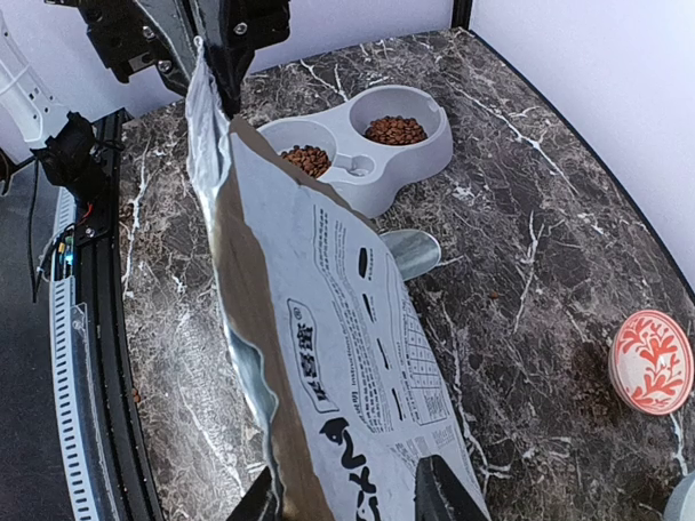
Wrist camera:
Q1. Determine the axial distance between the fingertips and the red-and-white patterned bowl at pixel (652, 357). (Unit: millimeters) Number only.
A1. 219

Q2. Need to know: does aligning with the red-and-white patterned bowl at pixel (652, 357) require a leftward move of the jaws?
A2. No.

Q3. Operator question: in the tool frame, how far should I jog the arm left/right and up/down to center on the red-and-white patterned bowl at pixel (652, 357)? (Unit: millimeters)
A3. right: 340, then down: 150

